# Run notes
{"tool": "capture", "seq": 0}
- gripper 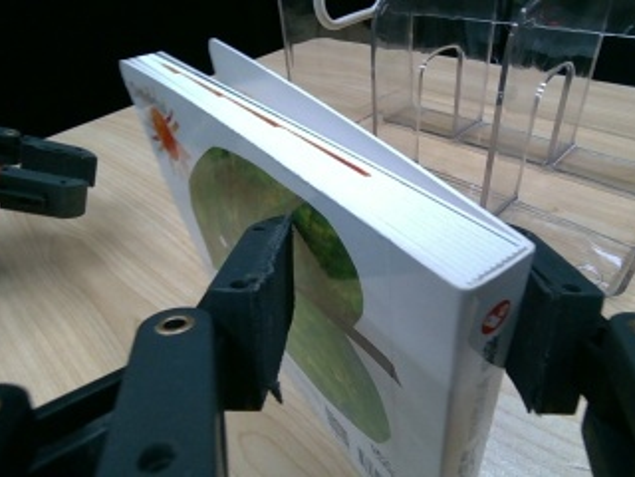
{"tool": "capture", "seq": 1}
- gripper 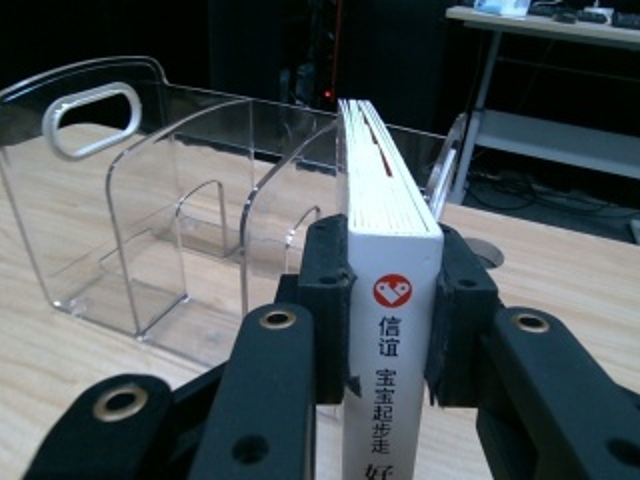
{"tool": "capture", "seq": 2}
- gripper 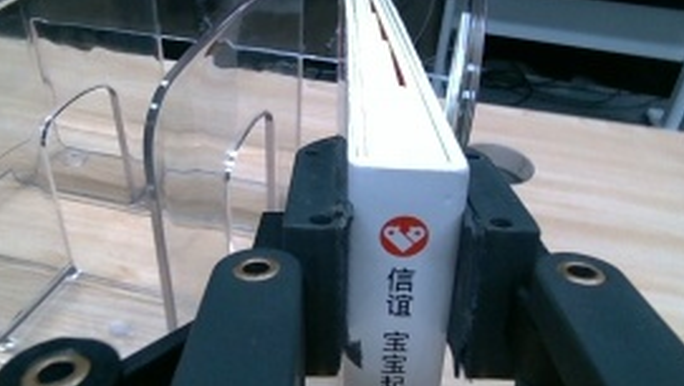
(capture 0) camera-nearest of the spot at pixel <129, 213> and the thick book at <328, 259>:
thick book at <328, 259>
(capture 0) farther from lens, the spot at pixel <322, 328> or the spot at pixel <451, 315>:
spot at pixel <322, 328>
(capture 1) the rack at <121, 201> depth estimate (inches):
9.3
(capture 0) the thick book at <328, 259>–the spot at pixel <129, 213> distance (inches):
10.9
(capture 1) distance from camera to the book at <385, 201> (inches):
3.6
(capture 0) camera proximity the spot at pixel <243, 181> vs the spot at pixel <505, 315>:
spot at pixel <505, 315>
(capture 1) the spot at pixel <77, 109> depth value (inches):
12.2
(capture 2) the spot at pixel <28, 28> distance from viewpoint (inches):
7.9
